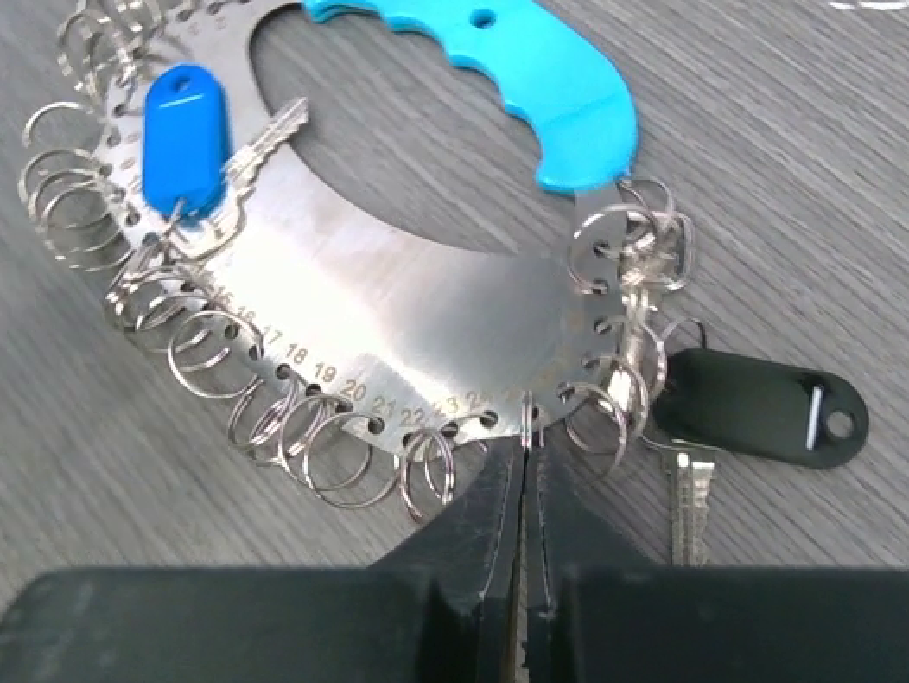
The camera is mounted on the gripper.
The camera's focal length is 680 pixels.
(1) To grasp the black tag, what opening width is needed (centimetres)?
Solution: 2.1 centimeters.
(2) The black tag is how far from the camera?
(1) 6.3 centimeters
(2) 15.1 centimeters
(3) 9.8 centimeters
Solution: (2)
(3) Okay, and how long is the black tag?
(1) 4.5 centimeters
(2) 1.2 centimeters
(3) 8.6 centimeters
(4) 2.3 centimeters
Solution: (1)
